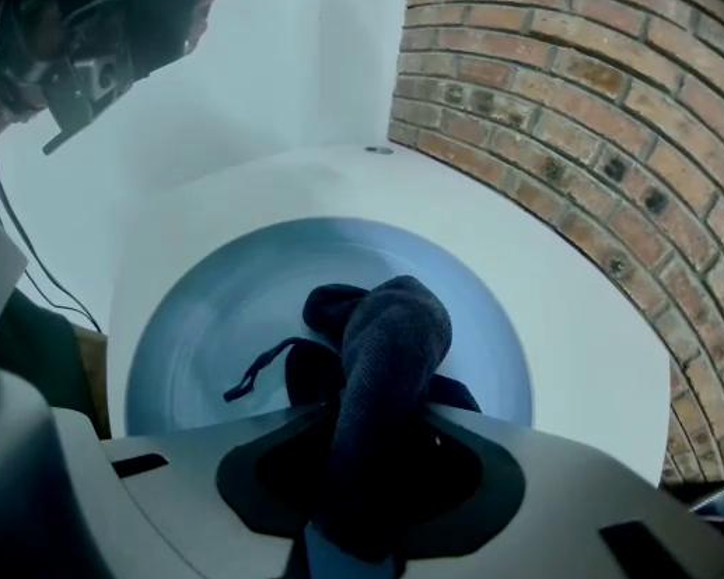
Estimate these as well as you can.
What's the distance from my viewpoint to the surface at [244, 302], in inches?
Approximately 6.6 inches.
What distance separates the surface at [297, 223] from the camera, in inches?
Maybe 7.8 inches.
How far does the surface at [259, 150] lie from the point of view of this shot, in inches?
I'd say 16.1 inches.
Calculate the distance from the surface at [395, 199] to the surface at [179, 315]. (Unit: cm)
I get 29.7 centimeters.
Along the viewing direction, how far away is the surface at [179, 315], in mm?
The depth is 140 millimeters.
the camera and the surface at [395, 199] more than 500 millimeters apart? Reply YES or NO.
NO.
